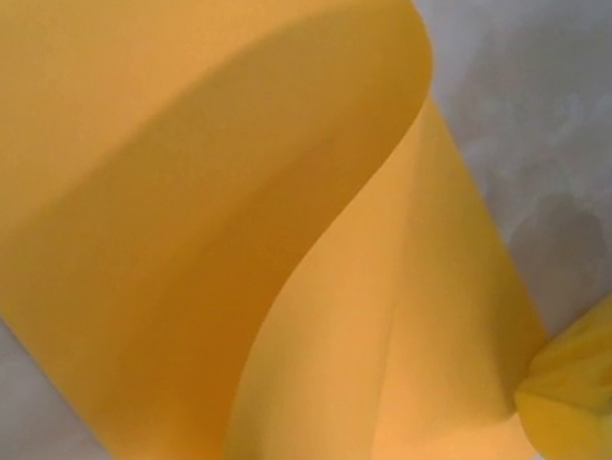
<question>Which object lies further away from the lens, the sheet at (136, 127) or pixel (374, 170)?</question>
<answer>pixel (374, 170)</answer>
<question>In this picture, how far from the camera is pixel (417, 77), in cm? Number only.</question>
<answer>13.7</answer>
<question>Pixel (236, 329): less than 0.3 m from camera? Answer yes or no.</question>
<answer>Yes.</answer>
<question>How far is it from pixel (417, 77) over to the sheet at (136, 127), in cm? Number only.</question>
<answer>6.0</answer>
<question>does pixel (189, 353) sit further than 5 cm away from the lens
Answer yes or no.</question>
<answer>Yes.</answer>
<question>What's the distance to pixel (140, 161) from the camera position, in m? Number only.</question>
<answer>0.112</answer>
